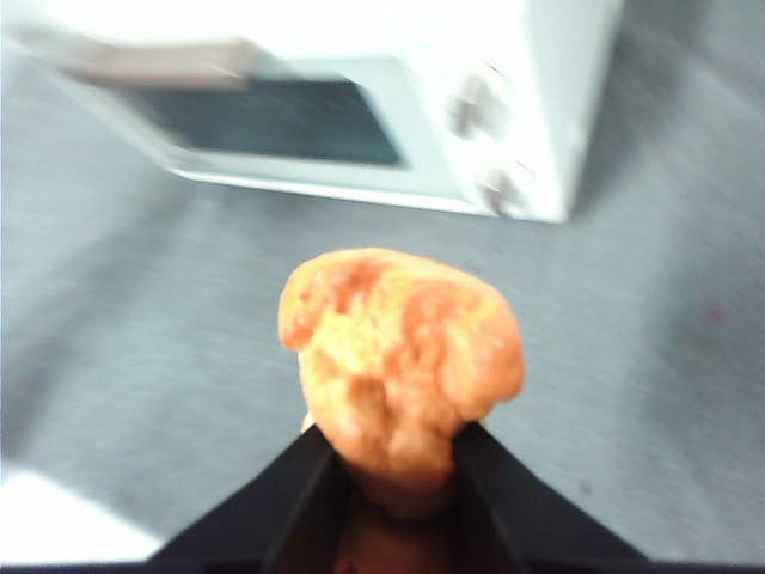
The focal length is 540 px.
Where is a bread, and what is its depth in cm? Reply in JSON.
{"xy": [408, 343], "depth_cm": 8.9}
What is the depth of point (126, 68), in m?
0.321
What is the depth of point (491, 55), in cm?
23.9
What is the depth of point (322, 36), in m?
0.266
